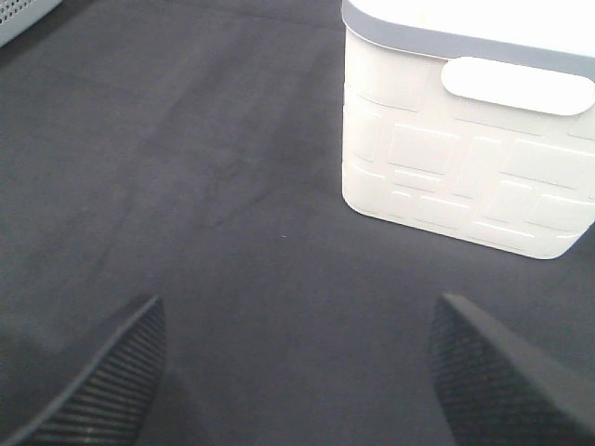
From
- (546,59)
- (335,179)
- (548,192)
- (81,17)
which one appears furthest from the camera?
(81,17)

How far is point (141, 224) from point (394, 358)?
10.19 inches

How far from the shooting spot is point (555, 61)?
0.260 metres

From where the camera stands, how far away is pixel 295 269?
418 millimetres

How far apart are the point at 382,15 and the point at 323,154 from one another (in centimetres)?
24.2

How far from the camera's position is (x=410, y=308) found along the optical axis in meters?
0.398

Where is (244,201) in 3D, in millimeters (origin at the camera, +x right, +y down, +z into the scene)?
(-53, -6, 467)

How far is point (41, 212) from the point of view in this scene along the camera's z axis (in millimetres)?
451

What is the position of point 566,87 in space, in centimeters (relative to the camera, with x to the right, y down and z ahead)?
(15.3, -6.8, 26.7)

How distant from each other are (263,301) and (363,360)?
0.096 metres

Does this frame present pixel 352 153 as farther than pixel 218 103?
No

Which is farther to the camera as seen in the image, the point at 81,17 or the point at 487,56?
the point at 81,17

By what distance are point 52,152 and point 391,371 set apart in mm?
407

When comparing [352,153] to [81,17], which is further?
[81,17]

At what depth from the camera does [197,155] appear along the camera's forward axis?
0.505 meters

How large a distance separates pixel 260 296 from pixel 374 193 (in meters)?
0.135

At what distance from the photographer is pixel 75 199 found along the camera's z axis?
1.515 ft

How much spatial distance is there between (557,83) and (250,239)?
0.276 m

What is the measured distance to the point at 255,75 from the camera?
600 mm

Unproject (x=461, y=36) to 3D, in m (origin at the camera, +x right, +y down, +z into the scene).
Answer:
(0.092, -0.096, 0.263)

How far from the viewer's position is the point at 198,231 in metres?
0.441

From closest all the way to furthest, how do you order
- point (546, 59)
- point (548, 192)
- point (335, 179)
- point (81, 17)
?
point (546, 59)
point (548, 192)
point (335, 179)
point (81, 17)

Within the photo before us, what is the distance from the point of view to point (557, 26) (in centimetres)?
43.9
